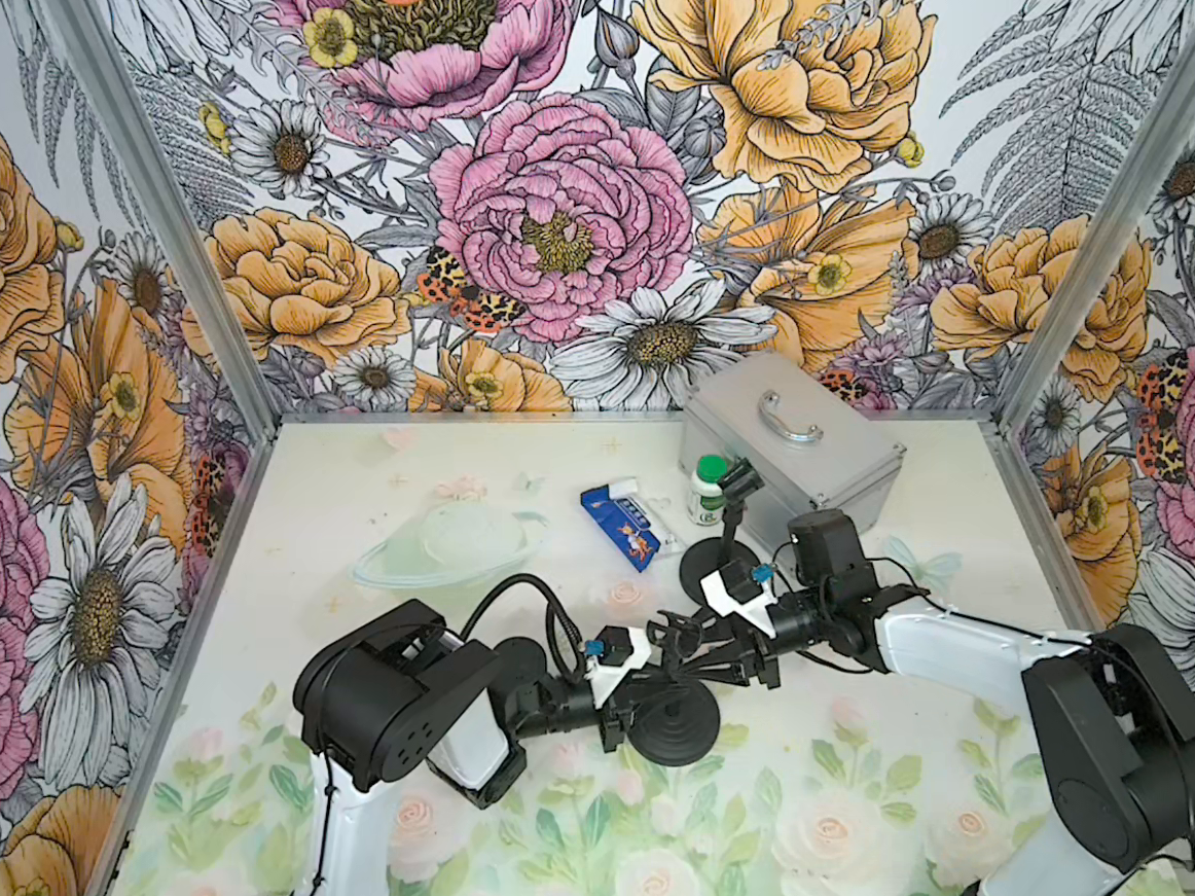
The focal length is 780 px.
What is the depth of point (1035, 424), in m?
1.222
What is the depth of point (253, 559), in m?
1.091
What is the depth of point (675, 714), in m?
0.896
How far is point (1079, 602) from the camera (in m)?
1.077
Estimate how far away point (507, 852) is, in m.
0.829
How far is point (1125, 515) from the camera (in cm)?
101.2
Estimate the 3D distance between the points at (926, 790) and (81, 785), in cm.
92.0
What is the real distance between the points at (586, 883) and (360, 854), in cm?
29.8
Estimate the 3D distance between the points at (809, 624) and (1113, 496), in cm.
55.6
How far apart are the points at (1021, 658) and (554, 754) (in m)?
0.537
